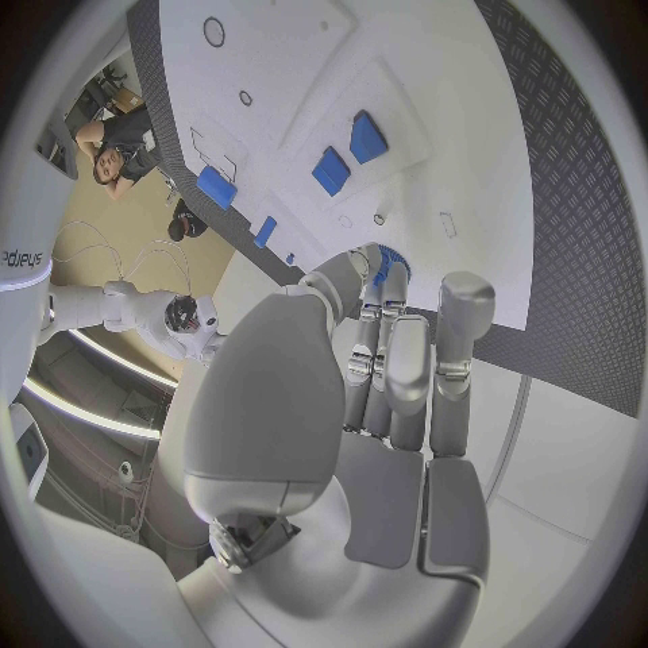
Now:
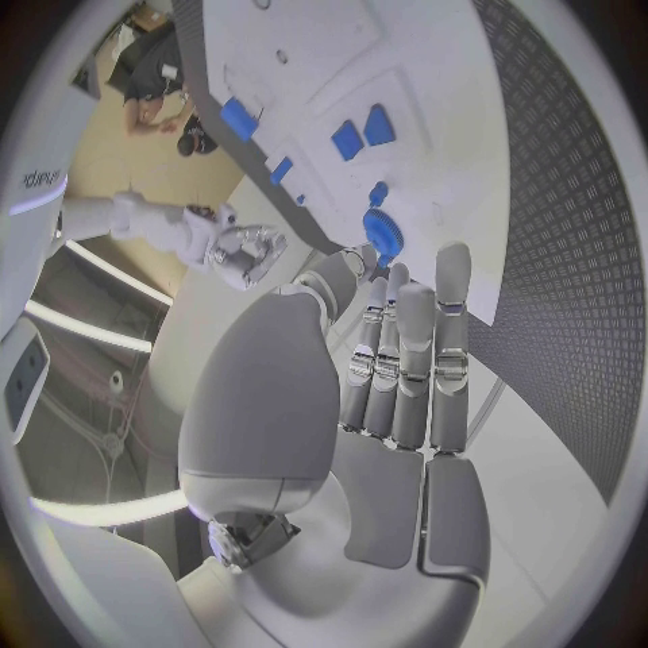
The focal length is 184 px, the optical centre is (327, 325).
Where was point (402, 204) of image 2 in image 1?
[405, 227]
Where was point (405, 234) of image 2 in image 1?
[411, 262]
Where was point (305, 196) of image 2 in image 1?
[294, 254]
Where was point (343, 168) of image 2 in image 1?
[330, 208]
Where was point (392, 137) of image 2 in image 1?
[383, 146]
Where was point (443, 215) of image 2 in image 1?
[455, 224]
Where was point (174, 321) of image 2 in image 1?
[180, 404]
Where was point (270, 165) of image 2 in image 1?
[254, 229]
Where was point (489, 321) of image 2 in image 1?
[521, 327]
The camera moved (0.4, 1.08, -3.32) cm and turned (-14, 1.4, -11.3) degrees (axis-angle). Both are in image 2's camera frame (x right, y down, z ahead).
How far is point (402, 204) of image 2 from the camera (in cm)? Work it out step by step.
Match in image 1: (405, 227)
Lens distortion: too large to triangulate
Depth by eye ~ 15.6 cm
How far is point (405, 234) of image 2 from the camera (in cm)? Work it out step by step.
Match in image 1: (411, 262)
Lens distortion: too large to triangulate
Depth by eye ~ 18.9 cm
